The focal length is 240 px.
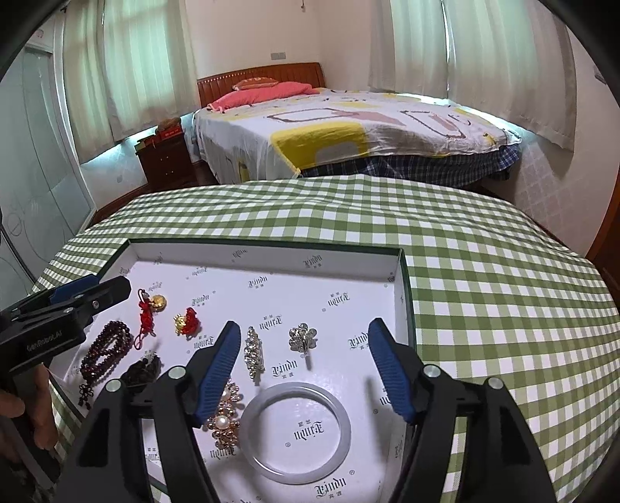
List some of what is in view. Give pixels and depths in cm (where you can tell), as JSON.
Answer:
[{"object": "pearl brooch", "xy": [225, 420], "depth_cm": 11.9}, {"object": "crystal strip", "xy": [254, 354], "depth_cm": 16.5}, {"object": "pale bangle", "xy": [297, 428]}, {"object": "green checked tablecloth", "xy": [484, 271], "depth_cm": 20.0}, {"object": "silver ring", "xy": [303, 337]}, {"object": "shallow white box", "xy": [271, 257], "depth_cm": 22.1}]

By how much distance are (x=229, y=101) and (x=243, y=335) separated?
6.748 feet

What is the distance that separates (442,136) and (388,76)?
51.88 inches

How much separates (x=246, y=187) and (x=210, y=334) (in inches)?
11.85

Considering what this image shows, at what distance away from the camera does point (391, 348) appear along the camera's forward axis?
8.9 cm

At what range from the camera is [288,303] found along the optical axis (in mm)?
201

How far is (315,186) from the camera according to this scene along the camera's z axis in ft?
1.287

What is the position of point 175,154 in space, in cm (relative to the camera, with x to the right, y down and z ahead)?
(-111.0, -97.0, 169.1)

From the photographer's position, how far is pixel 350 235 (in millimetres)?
258

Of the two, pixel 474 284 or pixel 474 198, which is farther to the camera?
pixel 474 198

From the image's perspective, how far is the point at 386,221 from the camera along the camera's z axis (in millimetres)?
262

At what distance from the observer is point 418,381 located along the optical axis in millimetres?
69

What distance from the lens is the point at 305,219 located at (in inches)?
10.88

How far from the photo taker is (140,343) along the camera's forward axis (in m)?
0.180

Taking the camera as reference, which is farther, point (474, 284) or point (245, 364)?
point (474, 284)

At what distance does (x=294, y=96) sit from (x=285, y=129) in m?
1.676

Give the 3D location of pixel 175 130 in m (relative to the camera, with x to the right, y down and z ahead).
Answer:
(-1.105, -1.177, 1.596)

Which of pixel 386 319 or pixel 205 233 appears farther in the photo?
pixel 205 233
